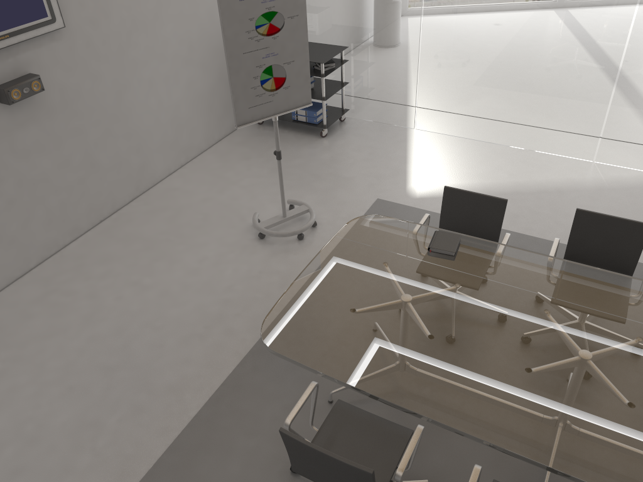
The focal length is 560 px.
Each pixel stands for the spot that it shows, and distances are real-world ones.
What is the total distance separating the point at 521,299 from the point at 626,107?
125 inches

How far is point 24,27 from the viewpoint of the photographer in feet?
12.8

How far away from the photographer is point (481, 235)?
376cm

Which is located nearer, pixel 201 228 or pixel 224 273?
pixel 224 273

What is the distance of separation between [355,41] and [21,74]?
3385 mm

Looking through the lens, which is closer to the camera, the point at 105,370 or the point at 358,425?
the point at 358,425

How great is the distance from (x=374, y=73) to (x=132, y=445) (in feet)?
14.9

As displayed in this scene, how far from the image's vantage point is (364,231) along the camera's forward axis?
11.5 ft

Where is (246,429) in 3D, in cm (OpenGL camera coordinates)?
(-43, -109, -321)

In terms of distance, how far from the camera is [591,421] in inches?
92.1

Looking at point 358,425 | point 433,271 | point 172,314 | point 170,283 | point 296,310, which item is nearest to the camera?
point 358,425

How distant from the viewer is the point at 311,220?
4.71m

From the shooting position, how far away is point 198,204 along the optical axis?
5.19 metres

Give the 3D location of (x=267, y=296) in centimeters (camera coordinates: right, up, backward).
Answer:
(-40, -41, -413)

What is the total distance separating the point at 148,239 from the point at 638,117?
454 centimetres

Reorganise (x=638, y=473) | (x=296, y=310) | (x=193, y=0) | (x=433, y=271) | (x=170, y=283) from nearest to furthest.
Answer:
(x=638, y=473) < (x=296, y=310) < (x=433, y=271) < (x=170, y=283) < (x=193, y=0)

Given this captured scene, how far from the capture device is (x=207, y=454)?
3.09 meters

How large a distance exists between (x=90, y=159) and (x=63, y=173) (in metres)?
0.29

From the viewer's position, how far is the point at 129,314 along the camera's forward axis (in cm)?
404

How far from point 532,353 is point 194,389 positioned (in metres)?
2.01

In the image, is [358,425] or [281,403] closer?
[358,425]

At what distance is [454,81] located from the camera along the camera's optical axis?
5756 mm

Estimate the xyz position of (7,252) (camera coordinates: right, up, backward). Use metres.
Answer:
(-2.42, -0.09, -4.28)
